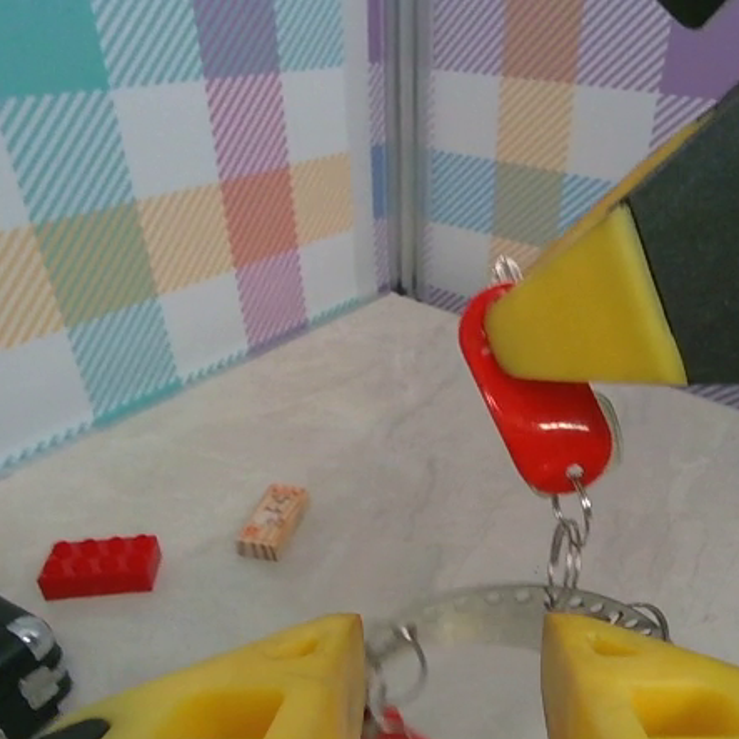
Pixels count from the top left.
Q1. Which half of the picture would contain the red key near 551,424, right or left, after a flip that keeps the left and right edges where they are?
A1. Right.

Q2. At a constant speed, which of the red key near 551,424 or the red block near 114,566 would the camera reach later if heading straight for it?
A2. The red block.

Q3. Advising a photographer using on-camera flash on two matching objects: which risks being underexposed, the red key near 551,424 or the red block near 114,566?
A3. The red block.

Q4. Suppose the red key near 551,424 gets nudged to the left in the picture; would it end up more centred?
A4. Yes.

